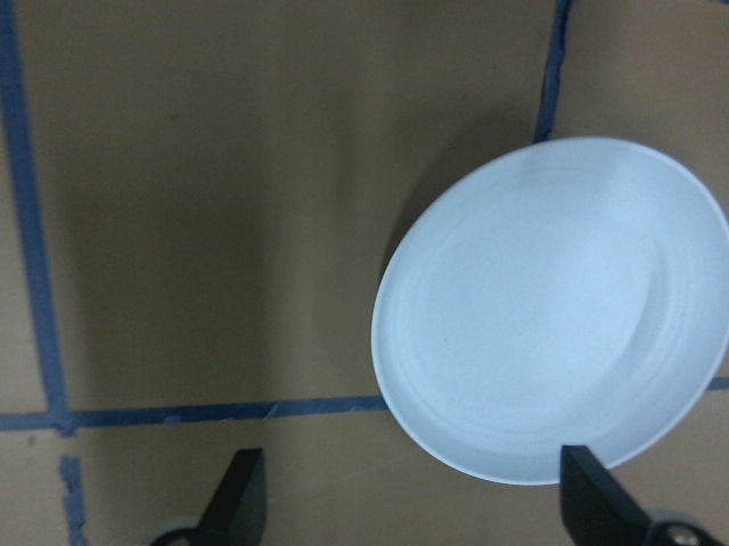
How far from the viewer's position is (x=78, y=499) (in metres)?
0.277

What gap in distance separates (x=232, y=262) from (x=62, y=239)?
7.5 cm

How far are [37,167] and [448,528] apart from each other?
0.311 metres

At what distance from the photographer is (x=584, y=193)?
0.940 feet

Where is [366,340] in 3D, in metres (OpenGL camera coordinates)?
(-0.001, -0.036, -0.290)

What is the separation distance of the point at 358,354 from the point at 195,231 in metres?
0.108

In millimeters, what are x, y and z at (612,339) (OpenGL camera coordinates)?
(152, -40, -328)

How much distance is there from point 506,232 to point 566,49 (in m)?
0.097

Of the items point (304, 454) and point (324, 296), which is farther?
point (304, 454)

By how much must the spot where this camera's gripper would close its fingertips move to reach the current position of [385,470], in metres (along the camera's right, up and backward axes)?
(-0.002, -0.061, -0.159)

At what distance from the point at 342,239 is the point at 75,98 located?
0.132 m

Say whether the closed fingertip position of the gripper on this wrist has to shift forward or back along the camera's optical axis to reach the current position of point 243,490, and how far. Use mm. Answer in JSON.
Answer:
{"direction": "back", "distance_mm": 35}

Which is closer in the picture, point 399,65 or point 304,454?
point 399,65

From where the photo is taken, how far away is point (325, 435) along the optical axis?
11.86 inches

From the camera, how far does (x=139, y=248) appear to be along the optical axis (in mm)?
247

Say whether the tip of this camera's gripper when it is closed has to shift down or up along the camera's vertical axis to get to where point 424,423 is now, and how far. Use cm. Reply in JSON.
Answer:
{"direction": "down", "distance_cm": 2.6}

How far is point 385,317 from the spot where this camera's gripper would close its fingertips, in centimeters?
11.3

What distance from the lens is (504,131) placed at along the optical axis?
10.70 inches

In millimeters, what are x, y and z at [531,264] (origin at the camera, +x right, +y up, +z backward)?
(92, 6, -296)

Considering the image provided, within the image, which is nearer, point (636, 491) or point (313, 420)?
point (313, 420)

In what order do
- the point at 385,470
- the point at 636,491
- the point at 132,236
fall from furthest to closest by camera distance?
the point at 636,491
the point at 385,470
the point at 132,236

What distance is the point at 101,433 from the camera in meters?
0.269

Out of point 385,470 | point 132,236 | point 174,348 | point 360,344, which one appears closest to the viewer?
point 132,236

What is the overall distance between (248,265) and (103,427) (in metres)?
0.112

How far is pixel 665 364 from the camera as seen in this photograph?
321mm

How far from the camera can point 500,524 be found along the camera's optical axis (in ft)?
1.166

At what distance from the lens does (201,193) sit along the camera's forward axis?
246 millimetres
